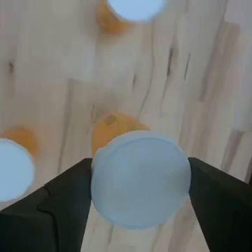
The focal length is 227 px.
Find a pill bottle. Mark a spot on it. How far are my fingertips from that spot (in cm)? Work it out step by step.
Where the fingertips would meet: at (140, 165), depth ≈ 10.9 cm
Pill bottle: at (138, 178), depth ≈ 9.4 cm
Forward = object depth - fingertip depth = 9.4 - 10.9 = -1.5 cm
Right of the fingertips ≈ -0.2 cm
Down from the fingertips ≈ 0.3 cm
Straight-line distance = √(forward² + right² + down²) = √((-1.5)² + (-0.2)² + 0.3²) = 1.5 cm
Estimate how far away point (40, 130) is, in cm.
22.4
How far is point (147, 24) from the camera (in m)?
0.228
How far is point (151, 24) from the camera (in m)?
0.229
